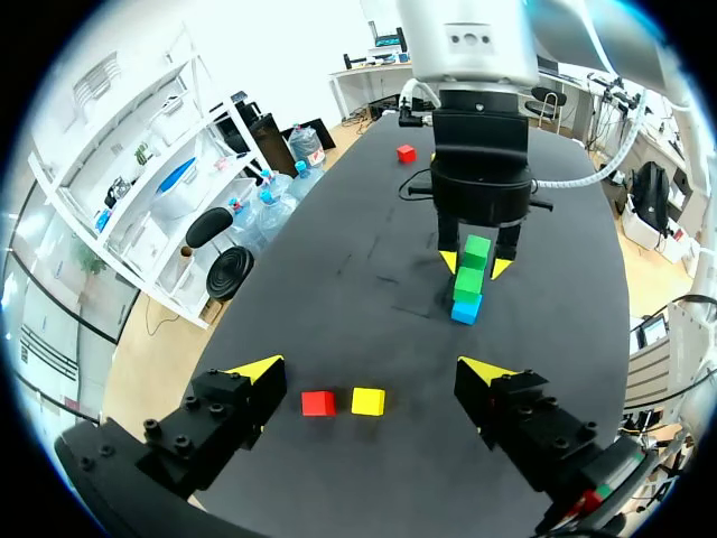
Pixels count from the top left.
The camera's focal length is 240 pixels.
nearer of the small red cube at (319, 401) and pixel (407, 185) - The small red cube at (319, 401).
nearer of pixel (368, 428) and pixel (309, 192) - Pixel (368, 428).
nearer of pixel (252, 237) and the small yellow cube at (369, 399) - The small yellow cube at (369, 399).
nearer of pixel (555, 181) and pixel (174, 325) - Pixel (555, 181).
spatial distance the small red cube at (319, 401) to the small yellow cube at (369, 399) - 0.059 m.
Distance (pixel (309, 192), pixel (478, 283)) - 0.426 m.
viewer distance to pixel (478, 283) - 0.241 m.
